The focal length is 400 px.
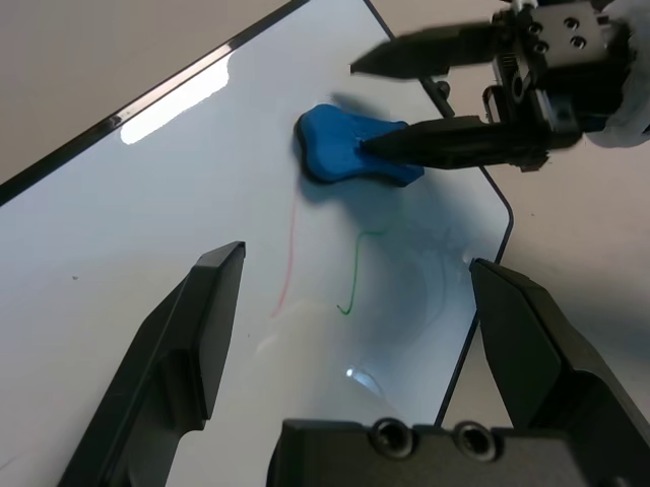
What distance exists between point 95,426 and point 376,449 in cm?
4.3

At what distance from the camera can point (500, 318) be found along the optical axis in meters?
0.103

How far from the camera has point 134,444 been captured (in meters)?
0.063

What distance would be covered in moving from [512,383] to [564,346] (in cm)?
1.9

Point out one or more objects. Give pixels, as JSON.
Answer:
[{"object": "green squiggle", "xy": [355, 268]}]

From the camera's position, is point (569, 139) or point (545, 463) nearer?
point (545, 463)

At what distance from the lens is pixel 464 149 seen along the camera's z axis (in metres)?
0.193

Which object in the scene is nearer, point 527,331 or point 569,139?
point 527,331

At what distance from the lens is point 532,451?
0.195 feet

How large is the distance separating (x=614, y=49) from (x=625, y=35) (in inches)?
0.48

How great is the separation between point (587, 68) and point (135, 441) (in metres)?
0.202

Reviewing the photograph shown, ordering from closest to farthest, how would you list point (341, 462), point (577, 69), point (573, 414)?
point (341, 462) → point (573, 414) → point (577, 69)

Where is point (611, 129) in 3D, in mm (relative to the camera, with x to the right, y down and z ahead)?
(136, -55, 189)

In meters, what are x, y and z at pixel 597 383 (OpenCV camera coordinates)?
(0.052, 0.026, 0.076)

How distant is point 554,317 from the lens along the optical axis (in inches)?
3.55

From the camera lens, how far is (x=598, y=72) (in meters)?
0.167

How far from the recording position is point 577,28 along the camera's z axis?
17.0cm

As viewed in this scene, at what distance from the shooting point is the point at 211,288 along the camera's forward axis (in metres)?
0.089
